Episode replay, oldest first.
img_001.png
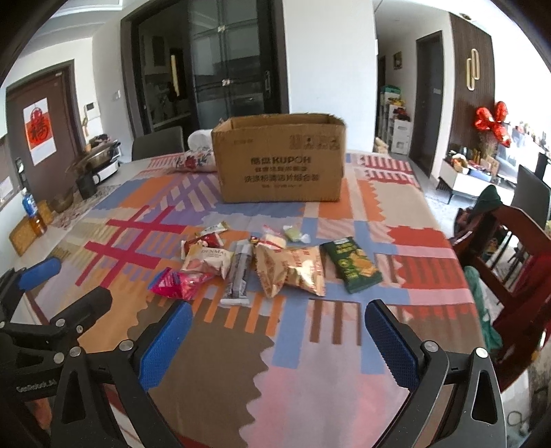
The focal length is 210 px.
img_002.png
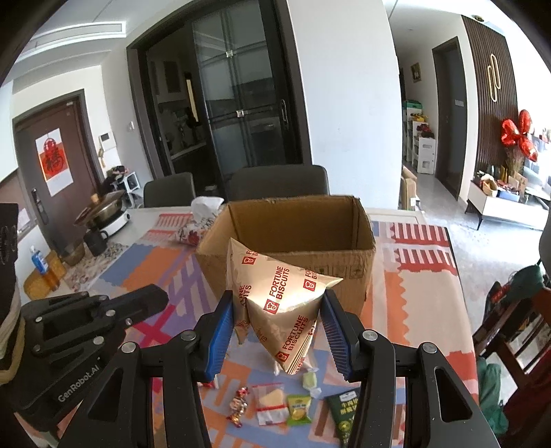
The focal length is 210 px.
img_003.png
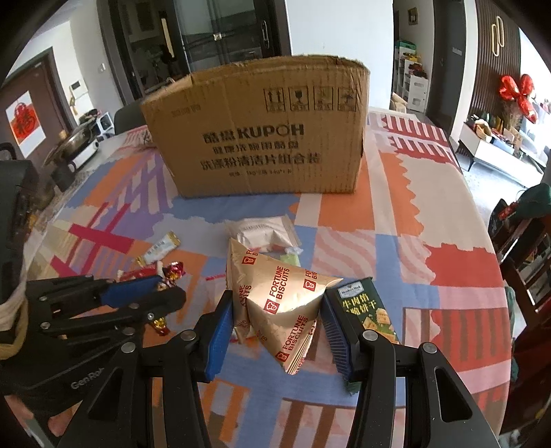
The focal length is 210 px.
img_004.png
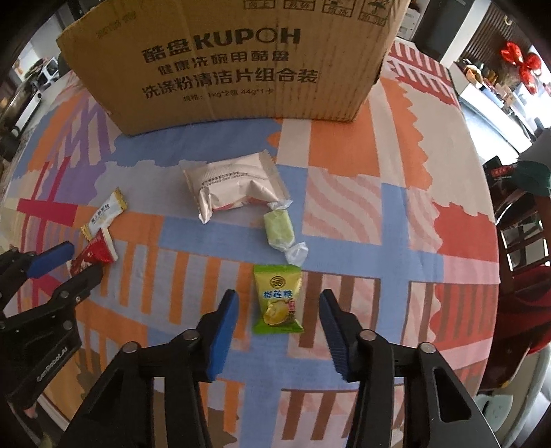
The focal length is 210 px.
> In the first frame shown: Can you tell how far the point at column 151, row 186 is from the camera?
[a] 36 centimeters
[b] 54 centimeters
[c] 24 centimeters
b
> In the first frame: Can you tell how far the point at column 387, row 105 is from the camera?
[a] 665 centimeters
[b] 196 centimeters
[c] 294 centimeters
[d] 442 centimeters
c
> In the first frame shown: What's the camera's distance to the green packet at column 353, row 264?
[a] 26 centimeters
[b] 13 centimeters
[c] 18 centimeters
a
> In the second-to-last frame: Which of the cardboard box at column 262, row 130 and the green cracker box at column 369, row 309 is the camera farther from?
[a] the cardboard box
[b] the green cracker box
a
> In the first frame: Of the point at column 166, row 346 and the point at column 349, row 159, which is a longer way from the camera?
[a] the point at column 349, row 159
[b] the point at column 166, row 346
a
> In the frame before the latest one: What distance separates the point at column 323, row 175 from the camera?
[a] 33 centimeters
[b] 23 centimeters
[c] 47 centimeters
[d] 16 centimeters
b
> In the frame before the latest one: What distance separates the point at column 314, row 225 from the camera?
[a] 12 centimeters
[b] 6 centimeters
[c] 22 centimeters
c
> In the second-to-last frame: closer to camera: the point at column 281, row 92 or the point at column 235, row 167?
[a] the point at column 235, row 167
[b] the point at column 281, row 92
b
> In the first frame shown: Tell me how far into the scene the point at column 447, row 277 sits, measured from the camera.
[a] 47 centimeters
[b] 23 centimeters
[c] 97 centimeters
b
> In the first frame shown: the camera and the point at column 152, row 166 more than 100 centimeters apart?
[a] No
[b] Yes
a
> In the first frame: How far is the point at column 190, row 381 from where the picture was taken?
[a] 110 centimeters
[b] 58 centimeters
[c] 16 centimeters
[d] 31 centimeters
c
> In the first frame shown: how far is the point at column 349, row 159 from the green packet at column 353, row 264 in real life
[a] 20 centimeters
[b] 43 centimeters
b
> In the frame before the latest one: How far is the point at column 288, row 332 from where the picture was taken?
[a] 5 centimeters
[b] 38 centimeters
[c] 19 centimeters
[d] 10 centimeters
d
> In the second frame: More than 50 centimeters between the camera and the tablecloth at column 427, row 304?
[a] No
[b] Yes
a
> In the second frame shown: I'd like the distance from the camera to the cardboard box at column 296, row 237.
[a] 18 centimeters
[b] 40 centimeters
b
